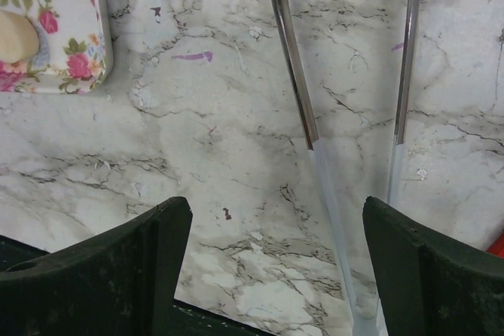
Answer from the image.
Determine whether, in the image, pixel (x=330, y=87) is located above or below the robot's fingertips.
above

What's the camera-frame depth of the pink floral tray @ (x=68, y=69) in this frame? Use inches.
8.4 in

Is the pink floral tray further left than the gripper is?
yes

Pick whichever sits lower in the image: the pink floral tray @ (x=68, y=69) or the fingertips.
the fingertips

